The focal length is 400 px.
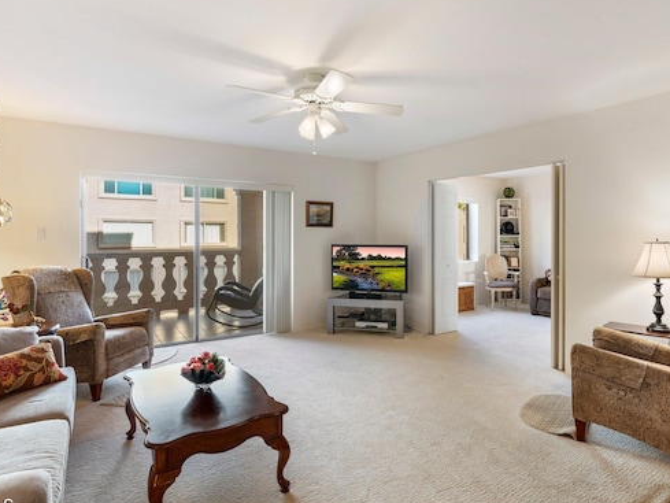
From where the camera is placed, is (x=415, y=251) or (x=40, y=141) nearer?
(x=40, y=141)

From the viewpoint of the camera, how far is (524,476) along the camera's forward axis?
7.08 feet

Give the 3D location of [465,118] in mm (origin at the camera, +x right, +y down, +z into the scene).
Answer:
(1225, -1247, 3691)

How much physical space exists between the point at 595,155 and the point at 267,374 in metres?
3.51

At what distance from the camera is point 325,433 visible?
8.78 ft

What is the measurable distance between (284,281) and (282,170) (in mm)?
1464

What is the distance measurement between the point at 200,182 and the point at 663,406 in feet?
15.0

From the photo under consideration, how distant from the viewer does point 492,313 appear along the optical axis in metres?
6.58

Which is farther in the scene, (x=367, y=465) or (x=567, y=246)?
(x=567, y=246)

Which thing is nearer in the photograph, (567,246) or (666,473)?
(666,473)

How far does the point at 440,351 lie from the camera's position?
447 centimetres

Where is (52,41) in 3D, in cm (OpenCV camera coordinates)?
(-158, -118, 231)

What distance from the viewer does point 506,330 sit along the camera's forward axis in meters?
5.35

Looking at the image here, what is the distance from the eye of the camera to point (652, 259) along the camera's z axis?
2816 mm

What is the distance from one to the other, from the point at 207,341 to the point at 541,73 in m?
4.38

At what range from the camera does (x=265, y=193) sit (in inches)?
212

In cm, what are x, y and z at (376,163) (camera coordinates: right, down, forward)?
(63, -132, 601)

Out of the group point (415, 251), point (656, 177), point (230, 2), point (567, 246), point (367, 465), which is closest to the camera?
point (230, 2)

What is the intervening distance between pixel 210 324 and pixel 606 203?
466 cm

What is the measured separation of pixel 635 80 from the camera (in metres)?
2.70

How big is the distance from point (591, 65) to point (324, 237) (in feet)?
12.4

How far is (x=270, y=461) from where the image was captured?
2365 millimetres

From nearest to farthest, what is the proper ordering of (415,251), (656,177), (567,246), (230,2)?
(230,2)
(656,177)
(567,246)
(415,251)
